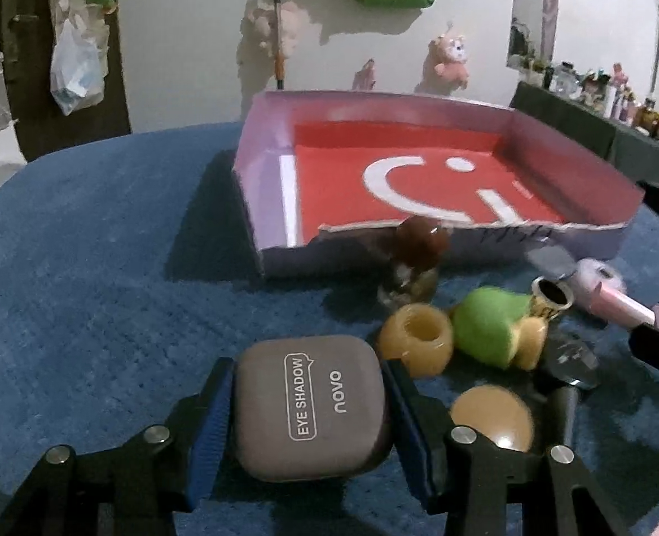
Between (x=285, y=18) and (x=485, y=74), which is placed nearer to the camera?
(x=285, y=18)

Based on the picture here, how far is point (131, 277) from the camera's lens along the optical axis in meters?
0.195

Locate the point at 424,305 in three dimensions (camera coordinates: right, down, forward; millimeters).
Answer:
(47, 18, 166)

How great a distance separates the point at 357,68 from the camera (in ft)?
4.310

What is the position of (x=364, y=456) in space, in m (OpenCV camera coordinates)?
(0.011, 0.054, 0.090)

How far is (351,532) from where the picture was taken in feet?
0.319

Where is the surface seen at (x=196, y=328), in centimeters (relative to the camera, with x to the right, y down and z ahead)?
(-6.8, 3.1, 16.8)

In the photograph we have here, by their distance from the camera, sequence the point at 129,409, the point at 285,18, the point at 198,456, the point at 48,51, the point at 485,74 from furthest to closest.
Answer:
the point at 485,74, the point at 285,18, the point at 48,51, the point at 129,409, the point at 198,456

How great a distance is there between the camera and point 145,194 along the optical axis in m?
0.284

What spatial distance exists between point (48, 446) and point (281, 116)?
1.144 ft

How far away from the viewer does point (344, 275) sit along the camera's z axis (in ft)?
0.674

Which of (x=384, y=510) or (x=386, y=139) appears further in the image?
(x=386, y=139)

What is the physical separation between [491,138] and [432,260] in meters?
0.310

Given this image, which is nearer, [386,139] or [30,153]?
[386,139]

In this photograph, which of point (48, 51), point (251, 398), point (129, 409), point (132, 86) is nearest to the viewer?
point (251, 398)

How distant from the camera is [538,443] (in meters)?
0.122

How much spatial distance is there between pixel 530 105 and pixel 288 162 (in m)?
1.553

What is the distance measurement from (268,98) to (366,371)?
313 mm

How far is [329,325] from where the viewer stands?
6.92 inches

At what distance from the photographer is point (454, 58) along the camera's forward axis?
1.219 m

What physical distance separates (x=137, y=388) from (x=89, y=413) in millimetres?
28

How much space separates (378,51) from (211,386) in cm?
153.7

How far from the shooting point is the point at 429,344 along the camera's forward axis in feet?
0.484
